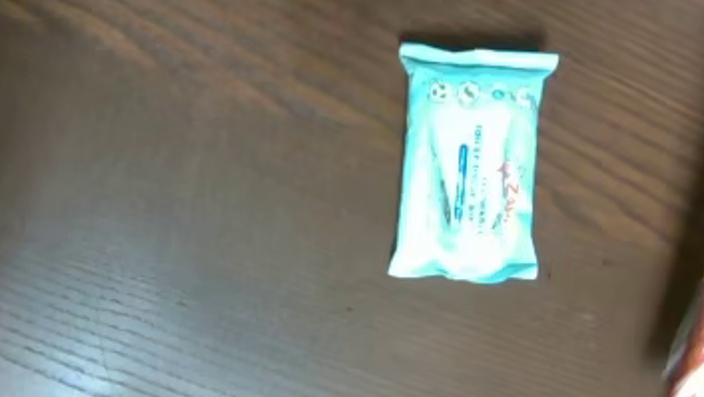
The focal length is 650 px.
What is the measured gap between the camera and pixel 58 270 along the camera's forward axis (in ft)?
1.14

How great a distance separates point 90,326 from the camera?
13.78 inches

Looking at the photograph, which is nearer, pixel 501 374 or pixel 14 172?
pixel 14 172

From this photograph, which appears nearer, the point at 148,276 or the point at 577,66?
the point at 148,276

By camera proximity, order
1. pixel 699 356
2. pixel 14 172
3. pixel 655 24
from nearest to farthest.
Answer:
pixel 14 172
pixel 699 356
pixel 655 24

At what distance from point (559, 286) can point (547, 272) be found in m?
0.01

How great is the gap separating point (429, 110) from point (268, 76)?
9.1 centimetres

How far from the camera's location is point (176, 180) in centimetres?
35.6

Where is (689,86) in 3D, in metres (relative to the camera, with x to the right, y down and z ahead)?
(0.214, -0.071, 0.412)

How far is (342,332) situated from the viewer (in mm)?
376

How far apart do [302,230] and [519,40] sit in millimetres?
172

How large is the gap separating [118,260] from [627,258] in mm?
307

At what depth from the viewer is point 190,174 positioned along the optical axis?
35.7cm

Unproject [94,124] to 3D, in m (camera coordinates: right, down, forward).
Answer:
(-0.138, -0.039, 0.347)

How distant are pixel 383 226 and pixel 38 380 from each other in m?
0.21

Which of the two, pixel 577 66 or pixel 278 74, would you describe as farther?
pixel 577 66

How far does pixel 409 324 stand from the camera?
38.4 centimetres

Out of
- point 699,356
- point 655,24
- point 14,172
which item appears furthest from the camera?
point 655,24

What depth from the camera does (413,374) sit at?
38.5 cm

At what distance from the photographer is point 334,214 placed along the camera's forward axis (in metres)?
0.37

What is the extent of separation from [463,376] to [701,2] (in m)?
0.28

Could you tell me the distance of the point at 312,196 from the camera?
14.55 inches

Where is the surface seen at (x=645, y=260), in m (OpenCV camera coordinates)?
(0.187, 0.039, 0.411)
